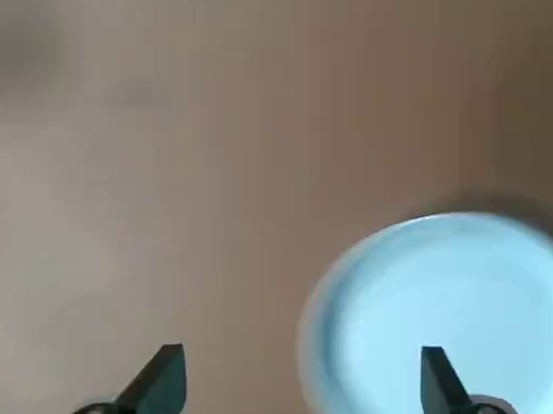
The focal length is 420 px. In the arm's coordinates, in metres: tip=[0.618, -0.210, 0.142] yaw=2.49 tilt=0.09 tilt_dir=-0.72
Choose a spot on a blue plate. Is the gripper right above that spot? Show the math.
Blue plate: at (459, 322)
Going straight down, the gripper lands at: (334, 262)
Offset right in the picture ≈ 0.085 m
Offset up in the picture ≈ -0.040 m
Picture right, in the arm's axes = (cos(yaw), sin(yaw)) = (cos(2.49), sin(2.49)) = (-0.795, 0.606)
Picture up, in the arm's axes = (-sin(yaw), cos(yaw)) = (-0.606, -0.795)
Move = offset right × picture right + offset up × picture up = 0.085 × (-0.795, 0.606) + (-0.040) × (-0.606, -0.795) = (-0.043, 0.083) m
New position = tip + move = (0.618, -0.210) + (-0.043, 0.083) = (0.575, -0.127) m
Distance to move = √((-0.043)² + 0.083²) = 0.093 m
Lined up (within 0.02 m)? 0.093 ≥ 0.02, so no
